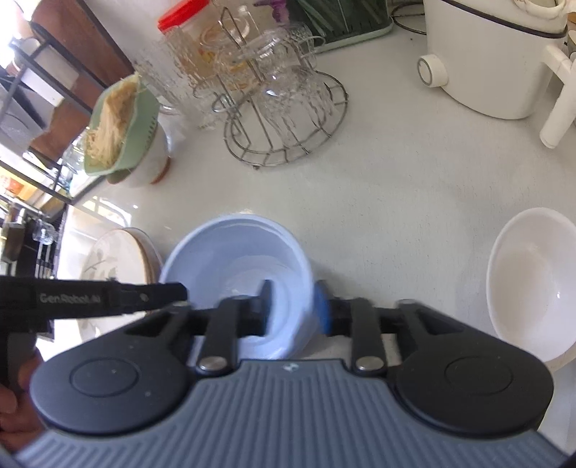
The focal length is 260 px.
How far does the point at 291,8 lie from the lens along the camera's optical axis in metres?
0.284

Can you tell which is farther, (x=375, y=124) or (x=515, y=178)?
(x=375, y=124)

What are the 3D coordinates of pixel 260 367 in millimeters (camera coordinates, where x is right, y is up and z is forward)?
(-7, -34, 54)

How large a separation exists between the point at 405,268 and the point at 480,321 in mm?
87

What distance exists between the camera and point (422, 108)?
10.42 inches

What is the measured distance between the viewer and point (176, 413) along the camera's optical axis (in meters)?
0.038

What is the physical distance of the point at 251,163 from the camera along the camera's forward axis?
314 mm

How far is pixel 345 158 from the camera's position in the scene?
27.6 cm

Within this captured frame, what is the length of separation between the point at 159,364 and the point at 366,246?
0.210 m

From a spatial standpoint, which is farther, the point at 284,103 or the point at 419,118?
the point at 419,118

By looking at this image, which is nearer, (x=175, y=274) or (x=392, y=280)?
(x=175, y=274)

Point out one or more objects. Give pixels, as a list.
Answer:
- white bowl (532, 284)

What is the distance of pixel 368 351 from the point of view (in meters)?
0.060

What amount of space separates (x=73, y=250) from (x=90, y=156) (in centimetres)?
25.8

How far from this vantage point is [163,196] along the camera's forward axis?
1.182 feet

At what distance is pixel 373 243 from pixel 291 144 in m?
0.152

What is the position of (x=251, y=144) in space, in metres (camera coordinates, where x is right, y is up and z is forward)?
(-0.051, 0.097, 0.330)

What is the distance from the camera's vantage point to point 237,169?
1.061 feet
